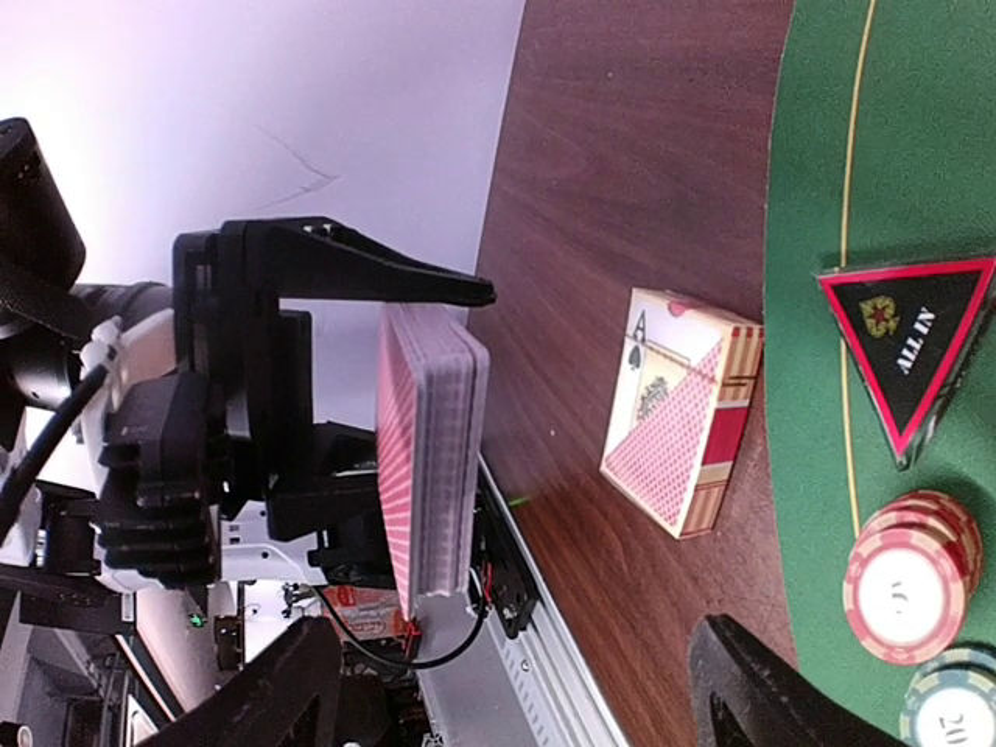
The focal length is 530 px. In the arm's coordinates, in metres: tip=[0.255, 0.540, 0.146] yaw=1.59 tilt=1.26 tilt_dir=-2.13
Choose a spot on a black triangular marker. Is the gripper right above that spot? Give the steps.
Black triangular marker: at (911, 319)
Where the gripper would land: (838, 565)
Offset right in the image ≈ 0.024 m
Offset up in the image ≈ 0.070 m
Image right, in the arm's axes = (cos(yaw), sin(yaw)) = (cos(1.59), sin(1.59)) = (-0.019, 1.000)
Image up, in the arm's axes = (-sin(yaw), cos(yaw)) = (-1.000, -0.019)
Move = offset right × image right + offset up × image up = 0.024 × (-0.019, 1.000) + 0.070 × (-1.000, -0.019) = (-0.070, 0.023) m
Goal = tip + move = (0.255, 0.540) + (-0.070, 0.023) = (0.185, 0.563) m
Length of the move = √((-0.070)² + 0.023²) = 0.074 m
Lined up (within 0.02 m)? 0.074 ≥ 0.02, so no
